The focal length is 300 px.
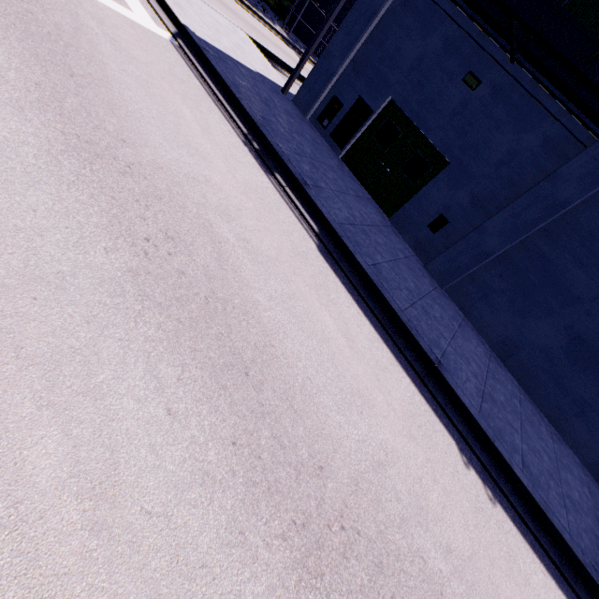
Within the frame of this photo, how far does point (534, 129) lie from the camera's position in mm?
7812

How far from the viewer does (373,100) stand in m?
9.93

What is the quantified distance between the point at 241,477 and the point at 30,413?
1668 millimetres

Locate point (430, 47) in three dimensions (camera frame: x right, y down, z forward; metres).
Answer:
(3.83, -7.40, 8.78)

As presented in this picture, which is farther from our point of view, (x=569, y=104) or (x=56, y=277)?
(x=569, y=104)

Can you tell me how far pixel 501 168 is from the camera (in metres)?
8.35

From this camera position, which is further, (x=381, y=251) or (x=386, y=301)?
(x=381, y=251)

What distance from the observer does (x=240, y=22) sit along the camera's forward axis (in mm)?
15445

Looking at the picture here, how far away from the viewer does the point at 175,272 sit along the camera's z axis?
350cm

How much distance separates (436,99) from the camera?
892 centimetres

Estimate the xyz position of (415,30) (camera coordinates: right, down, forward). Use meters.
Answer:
(3.44, -8.02, 8.92)

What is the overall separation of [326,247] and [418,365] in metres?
3.07

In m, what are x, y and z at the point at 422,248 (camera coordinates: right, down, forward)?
(4.07, -1.69, 9.90)

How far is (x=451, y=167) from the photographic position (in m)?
9.02

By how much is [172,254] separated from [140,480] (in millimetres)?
2397

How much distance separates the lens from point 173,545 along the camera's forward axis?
6.92ft

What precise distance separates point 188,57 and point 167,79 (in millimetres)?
2192

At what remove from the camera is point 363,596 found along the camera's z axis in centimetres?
275

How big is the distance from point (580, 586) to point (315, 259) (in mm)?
7254

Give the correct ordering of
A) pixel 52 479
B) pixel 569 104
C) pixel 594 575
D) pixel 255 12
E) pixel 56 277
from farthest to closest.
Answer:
pixel 255 12, pixel 569 104, pixel 594 575, pixel 56 277, pixel 52 479

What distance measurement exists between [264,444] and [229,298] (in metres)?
1.77

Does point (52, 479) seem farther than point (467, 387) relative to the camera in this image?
No

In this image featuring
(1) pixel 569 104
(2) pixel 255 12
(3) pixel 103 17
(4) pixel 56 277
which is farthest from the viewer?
(2) pixel 255 12
